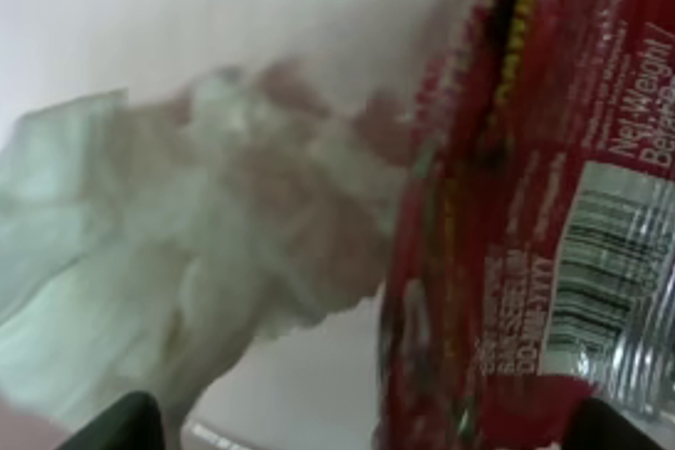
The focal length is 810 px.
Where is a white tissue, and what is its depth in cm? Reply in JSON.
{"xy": [159, 236], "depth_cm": 10.2}
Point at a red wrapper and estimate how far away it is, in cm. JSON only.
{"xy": [555, 236], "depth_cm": 11.5}
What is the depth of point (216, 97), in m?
0.112
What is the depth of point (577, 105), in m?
0.111
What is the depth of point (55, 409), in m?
0.105
